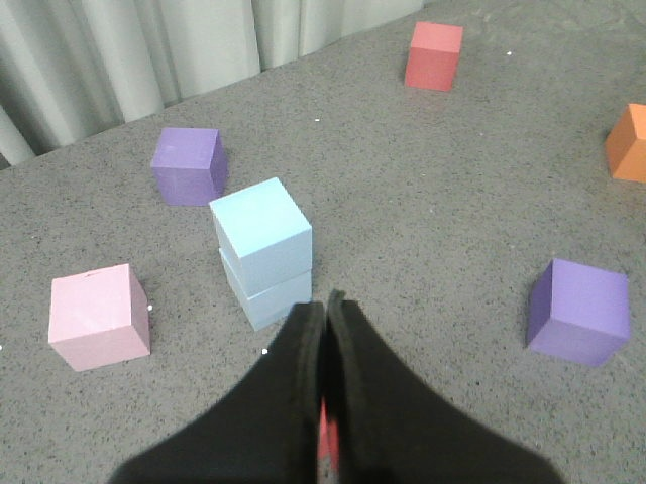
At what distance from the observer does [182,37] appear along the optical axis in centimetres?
62.5

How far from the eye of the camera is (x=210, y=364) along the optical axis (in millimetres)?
429

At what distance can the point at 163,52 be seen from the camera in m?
0.632

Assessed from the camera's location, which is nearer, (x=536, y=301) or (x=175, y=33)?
(x=536, y=301)

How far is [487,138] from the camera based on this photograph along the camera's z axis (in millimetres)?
611

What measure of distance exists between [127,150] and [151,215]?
0.109m

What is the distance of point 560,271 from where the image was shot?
0.419 meters

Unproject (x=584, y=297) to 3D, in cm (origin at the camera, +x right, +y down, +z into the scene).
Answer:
(21.1, 6.4, 40.4)

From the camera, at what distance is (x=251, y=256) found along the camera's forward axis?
36.0 centimetres

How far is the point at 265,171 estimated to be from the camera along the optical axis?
574 millimetres

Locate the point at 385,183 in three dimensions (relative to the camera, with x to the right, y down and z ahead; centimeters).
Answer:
(7.0, -4.2, 56.5)

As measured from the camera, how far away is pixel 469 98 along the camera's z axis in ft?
2.163

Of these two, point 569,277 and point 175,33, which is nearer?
point 569,277

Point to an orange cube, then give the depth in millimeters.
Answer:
(628, 143), 541 millimeters

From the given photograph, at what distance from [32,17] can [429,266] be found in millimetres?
477

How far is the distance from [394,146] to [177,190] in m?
0.259

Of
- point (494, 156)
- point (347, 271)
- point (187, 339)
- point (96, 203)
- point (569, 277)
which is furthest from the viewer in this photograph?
point (494, 156)

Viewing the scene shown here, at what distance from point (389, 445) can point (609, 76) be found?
0.772m
